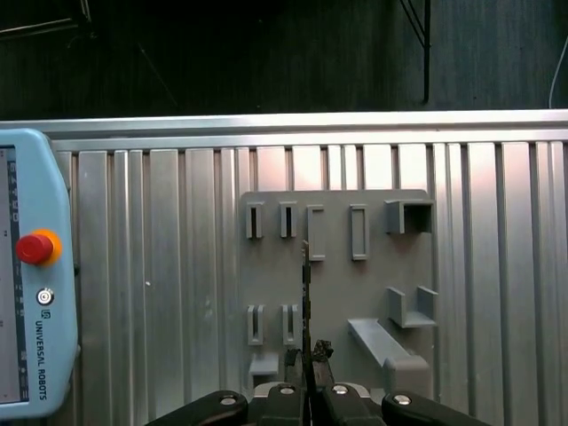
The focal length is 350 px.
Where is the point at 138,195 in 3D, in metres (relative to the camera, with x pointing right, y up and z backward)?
(-0.160, 0.024, -0.387)

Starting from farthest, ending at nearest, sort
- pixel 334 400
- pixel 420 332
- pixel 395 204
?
pixel 420 332 > pixel 395 204 > pixel 334 400

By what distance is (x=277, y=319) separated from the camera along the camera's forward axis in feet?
1.252

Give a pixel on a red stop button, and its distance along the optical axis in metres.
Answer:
(35, 248), 0.333 metres

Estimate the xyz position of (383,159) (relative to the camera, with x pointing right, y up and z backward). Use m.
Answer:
(0.113, 0.065, -0.392)

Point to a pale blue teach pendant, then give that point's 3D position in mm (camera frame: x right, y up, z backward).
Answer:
(31, 337), at (-253, -121, -350)

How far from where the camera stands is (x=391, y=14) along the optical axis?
1.247 m

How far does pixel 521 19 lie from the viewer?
1268mm

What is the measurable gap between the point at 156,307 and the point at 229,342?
0.291ft

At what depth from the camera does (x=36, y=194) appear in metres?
0.351

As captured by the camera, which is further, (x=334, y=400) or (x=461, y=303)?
(x=461, y=303)

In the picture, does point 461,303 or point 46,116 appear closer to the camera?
point 461,303

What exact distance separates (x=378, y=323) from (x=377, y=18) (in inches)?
47.95

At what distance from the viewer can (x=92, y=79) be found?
1223 mm

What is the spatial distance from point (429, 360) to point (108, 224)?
15.13 inches

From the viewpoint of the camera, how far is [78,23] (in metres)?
1.074

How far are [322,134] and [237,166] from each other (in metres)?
0.101

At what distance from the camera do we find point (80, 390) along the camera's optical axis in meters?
0.387

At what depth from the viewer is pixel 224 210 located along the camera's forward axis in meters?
0.388
